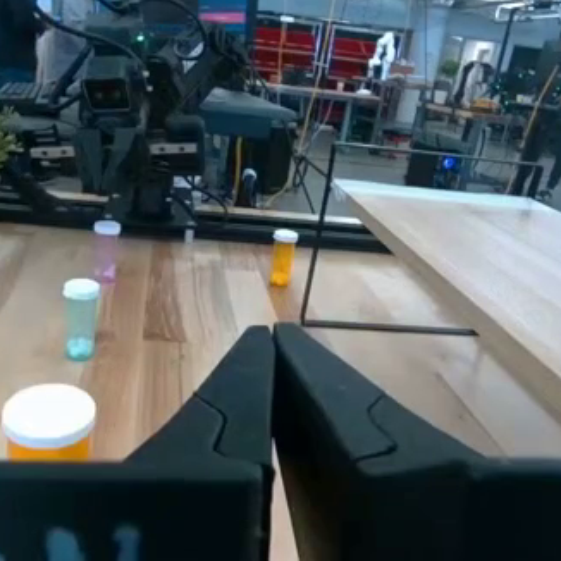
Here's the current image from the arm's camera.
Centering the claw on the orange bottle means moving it 0.09 metres to the left and 0.11 metres down.
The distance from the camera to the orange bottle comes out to 0.27 metres.
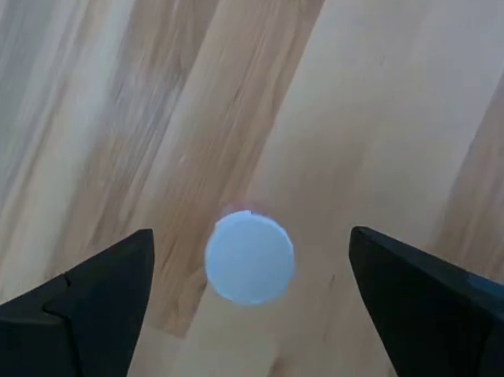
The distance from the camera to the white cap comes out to 0.11 metres.
